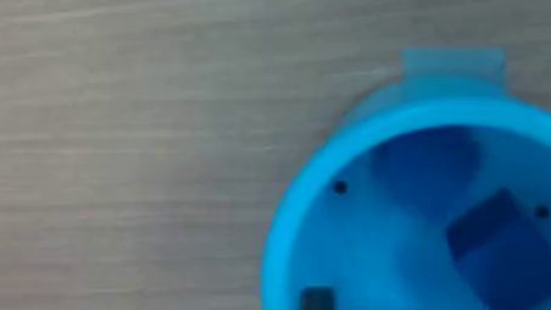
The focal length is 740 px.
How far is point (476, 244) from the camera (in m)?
0.226
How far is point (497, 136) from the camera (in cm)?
24.6
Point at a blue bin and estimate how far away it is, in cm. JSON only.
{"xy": [359, 228], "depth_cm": 25.6}
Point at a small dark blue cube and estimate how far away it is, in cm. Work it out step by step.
Pixel: (505, 259)
Edges: (472, 210), (535, 305)
Size in the image = sqrt((535 - 472)^2 + (305 - 210)^2) = 114 px
Real size ≈ 3.5 cm
Distance = focal length * real size / size in the image = 740 * 3.5 / 114 = 22.7 cm
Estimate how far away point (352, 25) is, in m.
0.249
